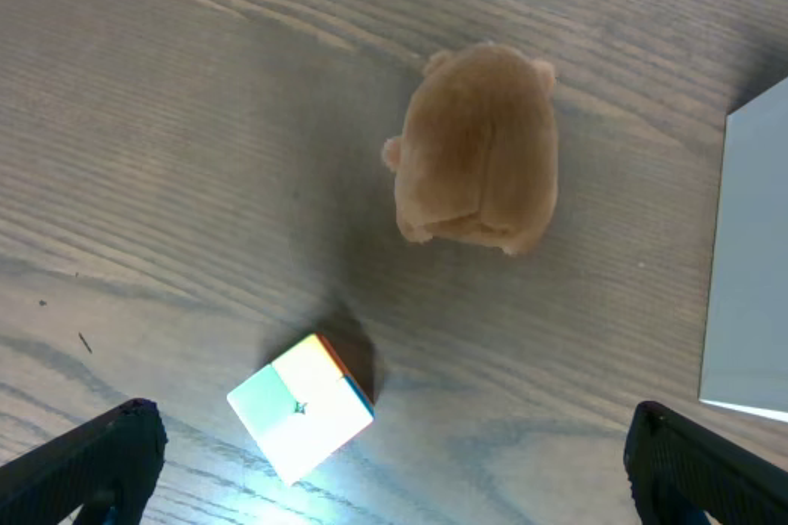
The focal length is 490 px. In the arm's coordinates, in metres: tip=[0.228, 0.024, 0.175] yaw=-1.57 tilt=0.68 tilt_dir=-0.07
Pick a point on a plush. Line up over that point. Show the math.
Plush: at (469, 156)
Where the gripper would land: (367, 385)
Gap right in the picture ~ 0.044 m
Gap up in the picture ~ 0.105 m
Picture right, in the arm's axes = (cos(yaw), sin(yaw)) = (cos(-1.57), sin(-1.57)) = (0.001, -1.000)
Picture up, in the arm's axes = (-sin(yaw), cos(yaw)) = (1.000, 0.001)
Move = gap right * picture right + gap up * picture up = 0.044 * (0.001, -1.000) + 0.105 * (1.000, 0.001) = (0.105, -0.044) m
Target = tip + move = (0.228, 0.024) + (0.105, -0.044) = (0.333, -0.020) m
Length of the move = sqrt(0.105**2 + (-0.044)**2) = 0.114 m
Lined up before moving (within 0.02 m)? 0.114 >= 0.02, so no
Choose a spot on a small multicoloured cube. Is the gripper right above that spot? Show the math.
Small multicoloured cube: at (301, 404)
Where the gripper would land: (367, 385)
Gap right in the picture ~ -0.031 m
Gap up in the picture ~ -0.007 m
Picture right, in the arm's axes = (cos(yaw), sin(yaw)) = (cos(-1.57), sin(-1.57)) = (0.001, -1.000)
Picture up, in the arm's axes = (-sin(yaw), cos(yaw)) = (1.000, 0.001)
Move = gap right * picture right + gap up * picture up = -0.031 * (0.001, -1.000) + (-0.007) * (1.000, 0.001) = (-0.007, 0.031) m
Target = tip + move = (0.228, 0.024) + (-0.007, 0.031) = (0.221, 0.055) m
Length of the move = sqrt((-0.007)**2 + 0.031**2) = 0.032 m
Lined up (within 0.02 m)? 0.032 >= 0.02, so no
